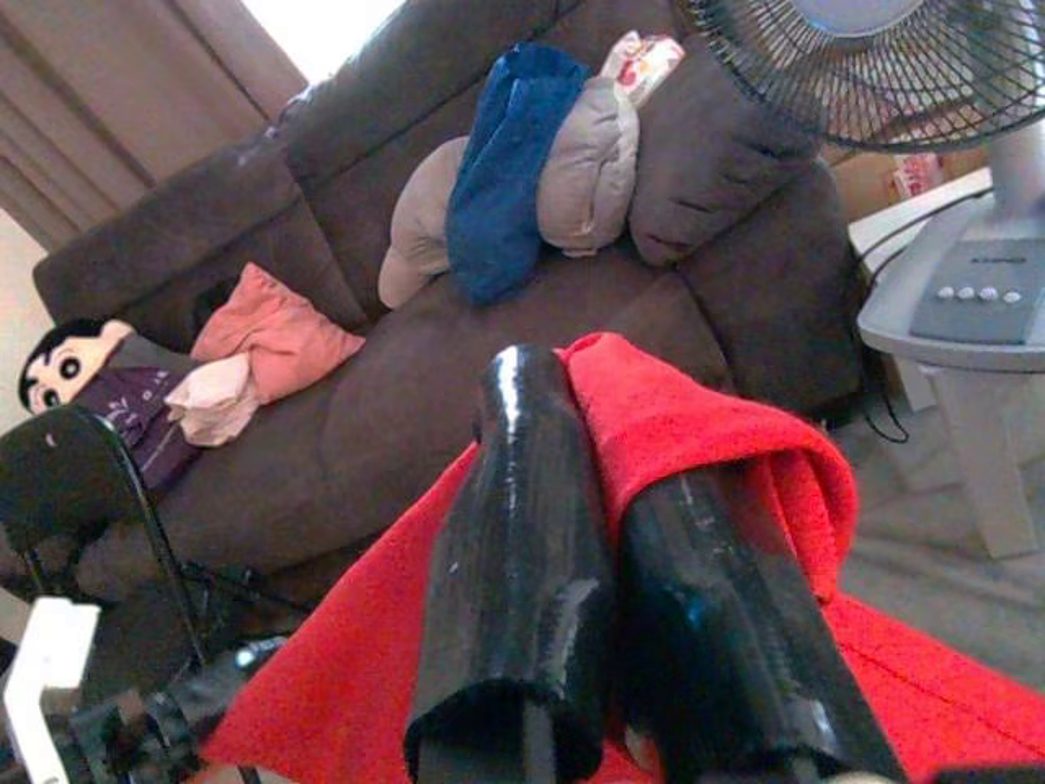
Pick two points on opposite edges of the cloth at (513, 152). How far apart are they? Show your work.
Actual size ≈ 43.1 cm
Opposite edges: (473, 302), (543, 45)
Apparent size = sqrt((543 - 473)^2 + (302 - 45)^2) = 266 px
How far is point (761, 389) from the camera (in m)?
1.027
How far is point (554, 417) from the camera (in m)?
0.069
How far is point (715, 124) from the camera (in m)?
0.843
